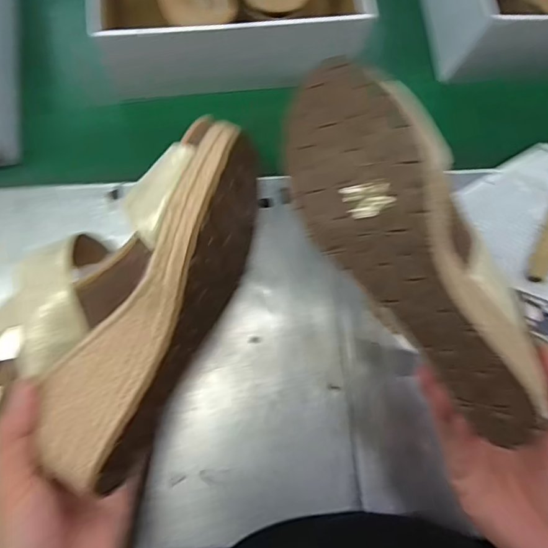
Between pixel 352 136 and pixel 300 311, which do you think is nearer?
pixel 352 136

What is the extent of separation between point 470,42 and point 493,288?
243 millimetres

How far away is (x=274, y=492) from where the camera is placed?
0.412 m

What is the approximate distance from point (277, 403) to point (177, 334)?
15.6 centimetres

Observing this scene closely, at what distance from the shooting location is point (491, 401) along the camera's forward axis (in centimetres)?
27.0

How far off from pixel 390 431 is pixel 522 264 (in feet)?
0.608

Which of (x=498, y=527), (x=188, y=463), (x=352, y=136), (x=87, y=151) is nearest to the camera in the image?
(x=352, y=136)

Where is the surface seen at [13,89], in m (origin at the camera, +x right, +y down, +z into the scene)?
(-0.253, -0.178, 0.424)

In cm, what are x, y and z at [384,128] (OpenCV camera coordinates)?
(6.0, -8.2, 26.4)

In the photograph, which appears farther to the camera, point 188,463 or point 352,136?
point 188,463

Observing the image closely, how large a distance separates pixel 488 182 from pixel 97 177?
382 mm

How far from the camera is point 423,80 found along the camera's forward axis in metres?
0.544

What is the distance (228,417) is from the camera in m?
0.419

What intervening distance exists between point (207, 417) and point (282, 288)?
0.392 ft

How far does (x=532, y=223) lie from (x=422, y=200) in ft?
0.825

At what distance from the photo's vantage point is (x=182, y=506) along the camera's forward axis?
1.315ft

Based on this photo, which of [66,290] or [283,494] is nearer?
[66,290]

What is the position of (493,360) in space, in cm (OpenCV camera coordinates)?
(10.9, 4.0, 26.8)

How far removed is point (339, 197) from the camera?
0.275 m

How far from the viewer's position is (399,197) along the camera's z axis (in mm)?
266

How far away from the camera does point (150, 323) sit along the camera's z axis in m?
0.296

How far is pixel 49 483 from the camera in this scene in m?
0.289

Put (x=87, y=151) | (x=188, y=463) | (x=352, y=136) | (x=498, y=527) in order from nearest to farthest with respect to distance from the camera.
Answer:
1. (x=352, y=136)
2. (x=498, y=527)
3. (x=188, y=463)
4. (x=87, y=151)
